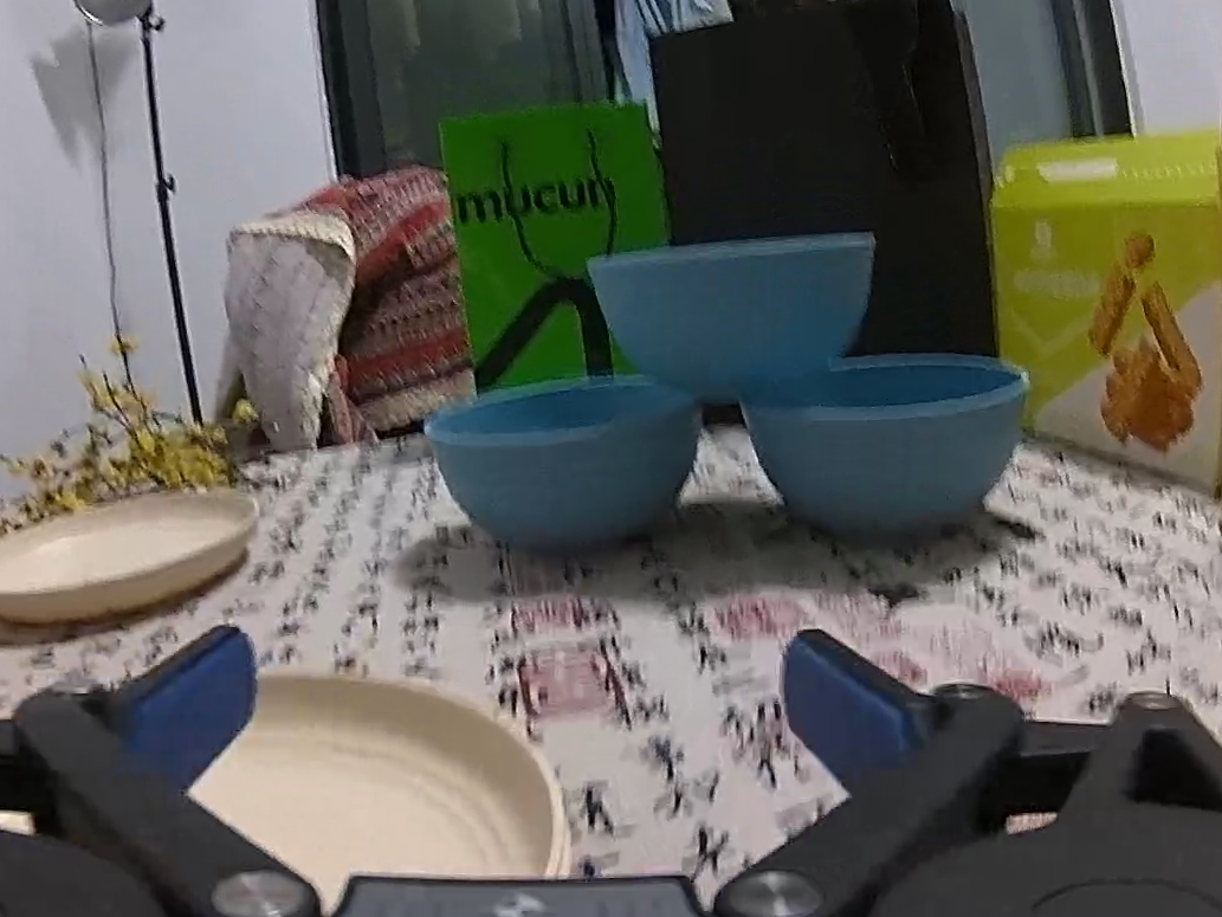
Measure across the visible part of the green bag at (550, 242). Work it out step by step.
Physical size: about 17.2 cm
Edges: (458, 254), (667, 229)
Apparent size = sqrt((667 - 458)^2 + (254 - 229)^2) = 210 px
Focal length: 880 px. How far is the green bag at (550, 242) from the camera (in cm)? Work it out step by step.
Depth = focal length * physical size / apparent size = 880 * 17.2 / 210 = 72.1 cm
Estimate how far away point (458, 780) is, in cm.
23.0
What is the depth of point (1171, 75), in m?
2.093
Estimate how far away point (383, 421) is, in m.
1.285
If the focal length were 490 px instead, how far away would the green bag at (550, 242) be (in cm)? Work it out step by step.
Depth = focal length * physical size / apparent size = 490 * 17.2 / 210 = 40.1 cm
